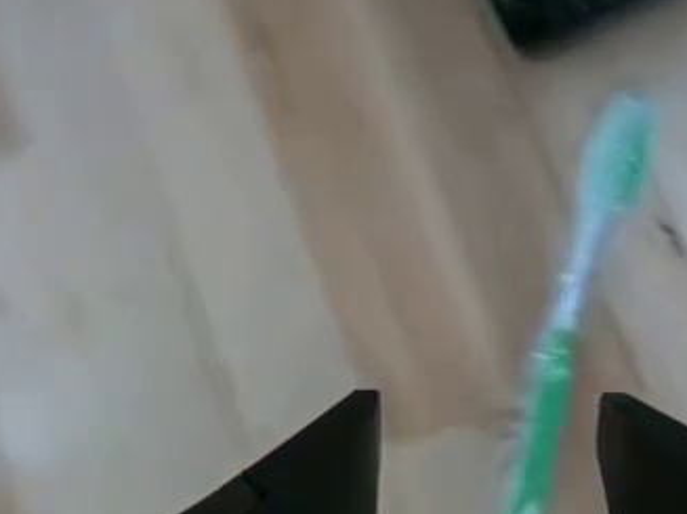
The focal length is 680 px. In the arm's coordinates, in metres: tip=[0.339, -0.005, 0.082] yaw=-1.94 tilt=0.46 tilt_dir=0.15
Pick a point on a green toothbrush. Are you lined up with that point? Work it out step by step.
Green toothbrush: pixel (561, 372)
Where the gripper would land: (534, 377)
Gap right in the picture ~ 0.007 m
Gap up in the picture ~ 0.001 m
Picture right, in the arm's axes = (cos(yaw), sin(yaw)) = (cos(-1.94), sin(-1.94)) = (-0.361, -0.933)
Picture up, in the arm's axes = (-sin(yaw), cos(yaw)) = (0.933, -0.361)
Move = gap right * picture right + gap up * picture up = 0.007 * (-0.361, -0.933) + 0.001 * (0.933, -0.361) = (-0.002, -0.007) m
Target = tip + move = (0.339, -0.005) + (-0.002, -0.007) = (0.337, -0.012) m
Length of the move = sqrt((-0.002)**2 + (-0.007)**2) = 0.007 m
Lined up (within 0.02 m)? 0.007 < 0.02, so yes
